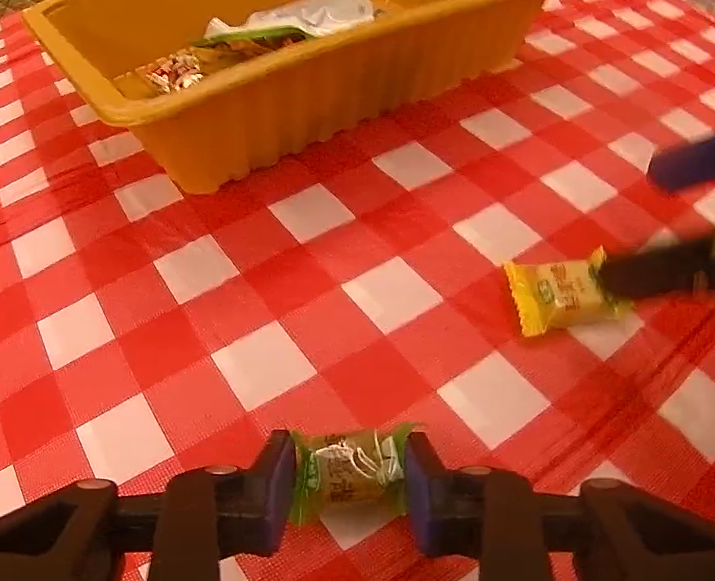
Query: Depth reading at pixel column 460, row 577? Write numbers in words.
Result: fifteen centimetres
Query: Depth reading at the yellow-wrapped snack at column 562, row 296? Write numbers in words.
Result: twenty centimetres
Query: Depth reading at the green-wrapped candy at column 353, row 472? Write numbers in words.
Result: fifteen centimetres
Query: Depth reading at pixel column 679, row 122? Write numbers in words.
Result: thirty centimetres
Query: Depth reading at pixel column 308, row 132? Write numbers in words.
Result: twenty-seven centimetres
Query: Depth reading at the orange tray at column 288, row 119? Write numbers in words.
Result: twenty-five centimetres
